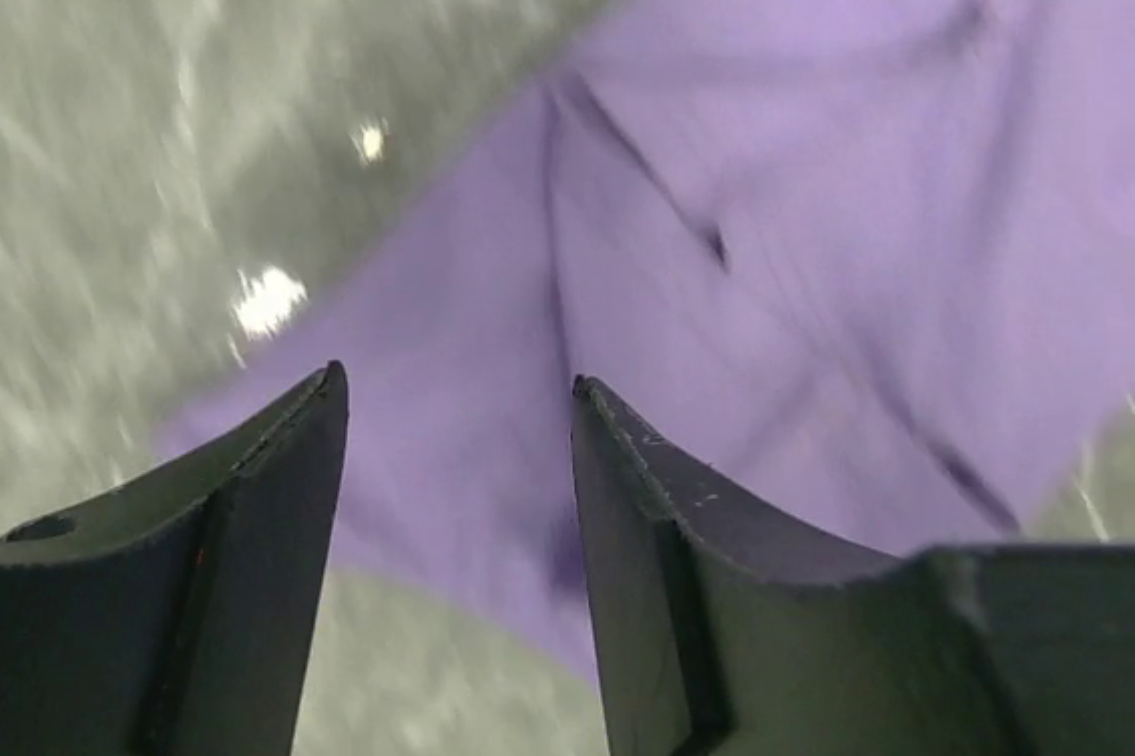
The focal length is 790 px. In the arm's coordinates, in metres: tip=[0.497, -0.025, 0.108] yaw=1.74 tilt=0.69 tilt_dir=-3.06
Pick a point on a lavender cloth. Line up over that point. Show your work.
Lavender cloth: at (856, 91)
Where the gripper would land: (451, 300)
Gap right in the image ≈ 0.122 m
Gap up in the image ≈ 0.062 m
Image right, in the arm's axes = (cos(yaw), sin(yaw)) = (cos(1.74), sin(1.74)) = (-0.168, 0.986)
Image up, in the arm's axes = (-sin(yaw), cos(yaw)) = (-0.986, -0.168)
Move = gap right · image right + gap up · image up = 0.122 · (-0.168, 0.986) + 0.062 · (-0.986, -0.168) = (-0.082, 0.110) m
Goal = tip + move = (0.497, -0.025) + (-0.082, 0.110) = (0.415, 0.085) m
Distance to move = √((-0.082)² + 0.110²) = 0.137 m
Lined up before moving (within 0.02 m)? 0.137 ≥ 0.02, so no
